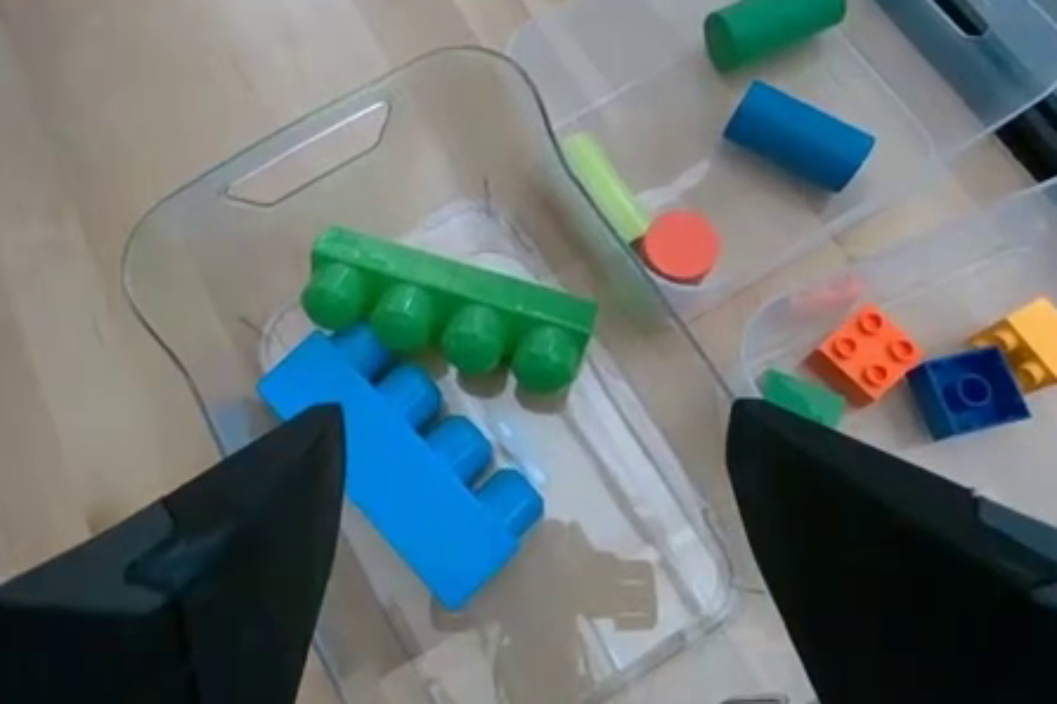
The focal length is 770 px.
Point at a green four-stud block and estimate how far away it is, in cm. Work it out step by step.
Location: (429, 298)
Edges: (312, 274), (582, 352)
Size in pixels = sqrt((582 - 312)^2 + (352 - 274)^2) = 281 px
Physical size ≈ 12.1 cm
Distance = focal length * physical size / size in pixels = 770 * 12.1 / 281 = 33.2 cm
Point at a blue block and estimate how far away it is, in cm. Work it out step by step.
Location: (455, 525)
Edges: (301, 346), (504, 564)
Size in pixels = sqrt((504 - 301)^2 + (564 - 346)^2) = 298 px
Physical size ≈ 12.7 cm
Distance = focal length * physical size / size in pixels = 770 * 12.7 / 298 = 32.8 cm
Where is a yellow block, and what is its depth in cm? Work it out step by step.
Location: (1048, 355)
Edges: (1013, 315), (1053, 384)
Size in pixels = sqrt((1053 - 1013)^2 + (384 - 315)^2) = 80 px
Physical size ≈ 3.2 cm
Distance = focal length * physical size / size in pixels = 770 * 3.2 / 80 = 30.8 cm
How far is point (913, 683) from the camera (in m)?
0.07
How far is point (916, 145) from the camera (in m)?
0.38
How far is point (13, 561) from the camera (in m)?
0.36
